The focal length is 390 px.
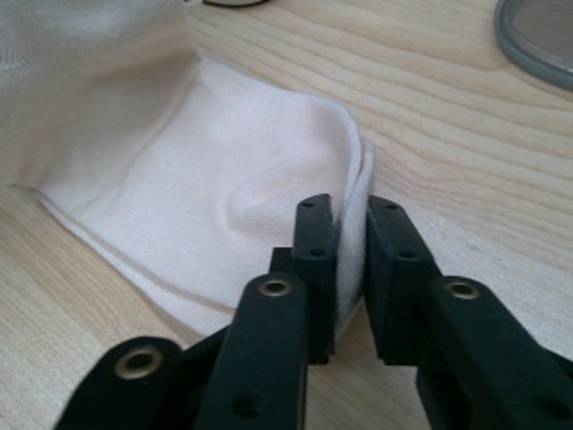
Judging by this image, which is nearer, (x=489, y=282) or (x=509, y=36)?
(x=489, y=282)

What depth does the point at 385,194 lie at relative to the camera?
12.9 centimetres

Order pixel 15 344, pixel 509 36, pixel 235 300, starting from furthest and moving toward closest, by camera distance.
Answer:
pixel 509 36 → pixel 15 344 → pixel 235 300

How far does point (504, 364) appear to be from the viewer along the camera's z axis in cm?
4.9

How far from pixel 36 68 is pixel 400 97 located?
11.9 centimetres

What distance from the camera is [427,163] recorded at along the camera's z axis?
133mm

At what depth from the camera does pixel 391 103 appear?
15.0cm

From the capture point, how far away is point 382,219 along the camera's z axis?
0.086 metres

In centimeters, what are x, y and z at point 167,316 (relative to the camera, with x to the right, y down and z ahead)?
(-3.1, 2.7, 10.6)

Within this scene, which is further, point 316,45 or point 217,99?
point 316,45

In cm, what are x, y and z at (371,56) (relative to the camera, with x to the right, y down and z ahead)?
(3.7, -6.8, 16.5)

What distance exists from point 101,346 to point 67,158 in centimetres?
5.9

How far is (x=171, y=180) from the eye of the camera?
12.1 centimetres

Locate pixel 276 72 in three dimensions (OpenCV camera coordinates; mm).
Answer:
(-4, -61, 168)

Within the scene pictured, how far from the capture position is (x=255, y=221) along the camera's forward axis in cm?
10.6

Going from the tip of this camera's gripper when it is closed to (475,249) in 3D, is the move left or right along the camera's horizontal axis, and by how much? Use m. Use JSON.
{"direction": "right", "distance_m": 0.041}

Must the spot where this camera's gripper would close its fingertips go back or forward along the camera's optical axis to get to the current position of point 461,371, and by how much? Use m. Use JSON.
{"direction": "back", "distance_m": 0.059}

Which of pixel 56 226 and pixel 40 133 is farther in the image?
pixel 56 226

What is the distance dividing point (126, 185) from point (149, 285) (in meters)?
0.032

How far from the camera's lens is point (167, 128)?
0.133m

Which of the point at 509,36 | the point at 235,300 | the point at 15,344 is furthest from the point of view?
the point at 509,36

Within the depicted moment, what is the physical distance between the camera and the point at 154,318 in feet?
0.355

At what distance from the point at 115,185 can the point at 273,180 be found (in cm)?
5.0

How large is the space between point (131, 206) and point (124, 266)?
0.017 meters

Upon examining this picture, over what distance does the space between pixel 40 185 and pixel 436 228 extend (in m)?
0.128

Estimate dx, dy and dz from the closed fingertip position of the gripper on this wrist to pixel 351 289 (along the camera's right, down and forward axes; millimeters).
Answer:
(-2, 11, -22)

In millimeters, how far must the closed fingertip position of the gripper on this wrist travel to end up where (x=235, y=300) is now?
35
